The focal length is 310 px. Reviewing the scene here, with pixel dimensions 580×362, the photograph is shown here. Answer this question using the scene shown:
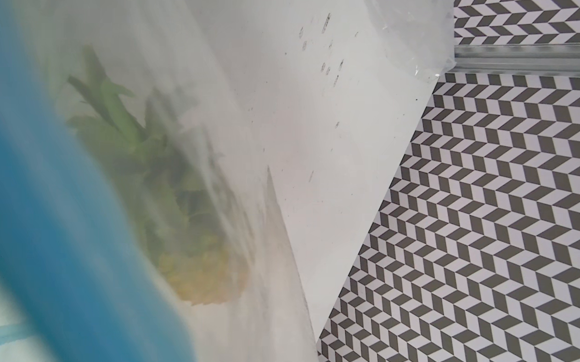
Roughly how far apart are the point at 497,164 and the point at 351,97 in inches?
12.11

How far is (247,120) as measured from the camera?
1.129 feet

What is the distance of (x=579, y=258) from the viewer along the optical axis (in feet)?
1.623

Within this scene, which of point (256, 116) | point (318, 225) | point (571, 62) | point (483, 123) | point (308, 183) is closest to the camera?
point (256, 116)

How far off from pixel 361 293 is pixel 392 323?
79 mm

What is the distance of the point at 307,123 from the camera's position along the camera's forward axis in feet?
1.361

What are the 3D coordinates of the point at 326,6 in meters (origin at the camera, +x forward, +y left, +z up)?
(0.386, -0.038, 0.182)

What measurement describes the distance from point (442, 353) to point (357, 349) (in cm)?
15.5

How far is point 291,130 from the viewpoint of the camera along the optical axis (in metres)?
0.398

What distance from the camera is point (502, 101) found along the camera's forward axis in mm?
617

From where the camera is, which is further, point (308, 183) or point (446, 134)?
point (446, 134)

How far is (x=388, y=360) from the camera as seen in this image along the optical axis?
586 mm

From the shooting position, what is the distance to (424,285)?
1.949 ft

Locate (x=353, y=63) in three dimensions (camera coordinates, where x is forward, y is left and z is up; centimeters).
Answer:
(45.0, -8.2, 14.3)

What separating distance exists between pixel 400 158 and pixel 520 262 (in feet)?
0.822

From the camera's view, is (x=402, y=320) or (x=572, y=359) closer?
(x=572, y=359)

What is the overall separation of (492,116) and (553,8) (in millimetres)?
159

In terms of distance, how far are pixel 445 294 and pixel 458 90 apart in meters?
0.366

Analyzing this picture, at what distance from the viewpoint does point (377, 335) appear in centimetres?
61.2

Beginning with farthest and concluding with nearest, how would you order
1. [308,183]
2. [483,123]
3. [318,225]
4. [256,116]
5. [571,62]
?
[483,123] → [571,62] → [318,225] → [308,183] → [256,116]

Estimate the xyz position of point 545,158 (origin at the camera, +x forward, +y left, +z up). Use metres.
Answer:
(0.557, -0.403, 0.030)

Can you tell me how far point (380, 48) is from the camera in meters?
0.481

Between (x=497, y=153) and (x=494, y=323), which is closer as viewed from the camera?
(x=494, y=323)
